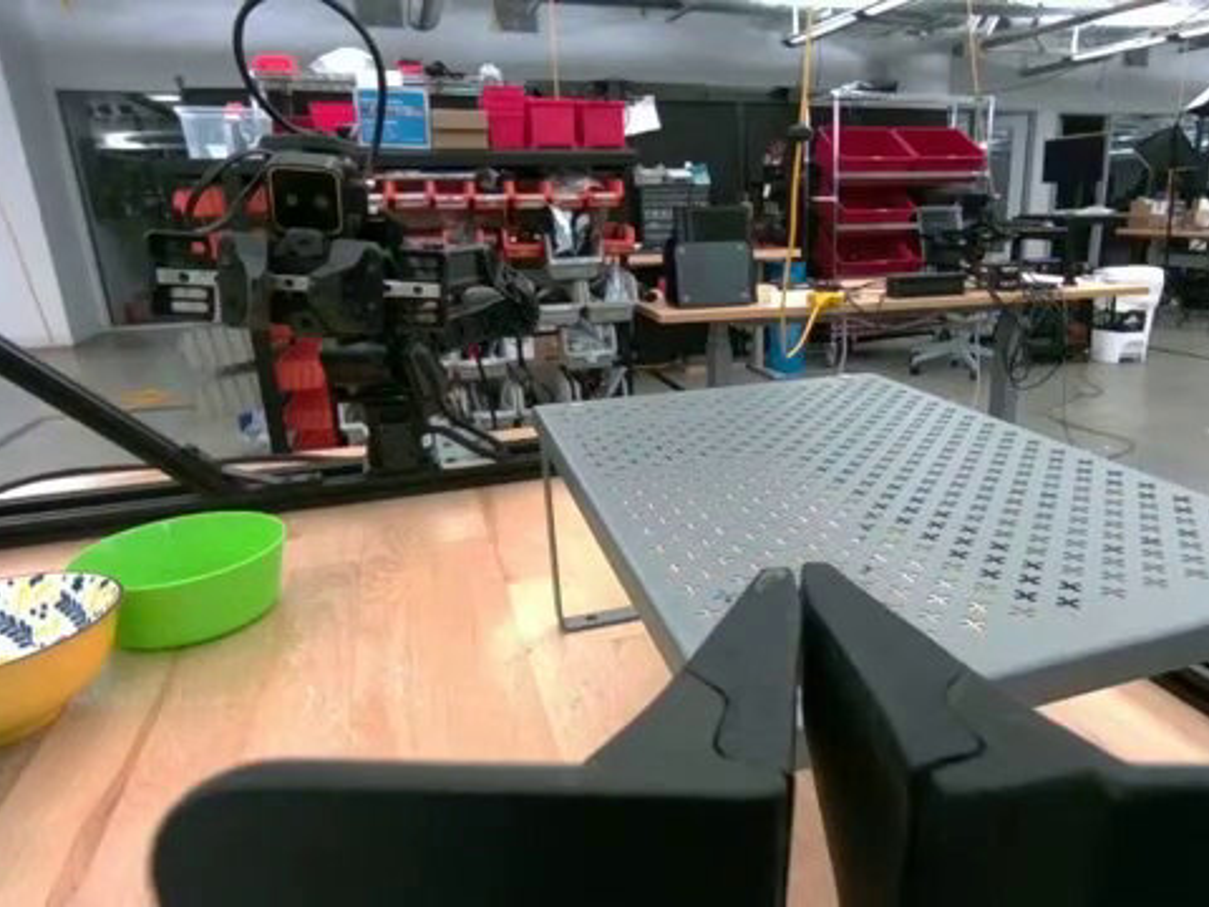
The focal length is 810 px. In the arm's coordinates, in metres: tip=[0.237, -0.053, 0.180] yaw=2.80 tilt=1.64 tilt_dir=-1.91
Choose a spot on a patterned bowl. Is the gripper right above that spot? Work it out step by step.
Patterned bowl: pixel (36, 666)
Going straight down, the gripper lands: below the picture
Error right in the picture: about -0.344 m
Error up in the picture: about 0.243 m
Picture right, in the arm's axes = (cos(yaw), sin(yaw)) = (cos(2.80), sin(2.80)) = (-0.942, 0.335)
Picture up, in the arm's axes = (-sin(yaw), cos(yaw)) = (-0.335, -0.942)
Move = error right * picture right + error up * picture up = -0.344 * (-0.942, 0.335) + 0.243 * (-0.335, -0.942) = (0.243, -0.344) m
Target = tip + move = (0.237, -0.053) + (0.243, -0.344) = (0.480, -0.397) m
Distance to move = sqrt(0.243^2 + (-0.344)^2) = 0.421 m
Lined up (within 0.02 m)? 0.421 >= 0.02, so no
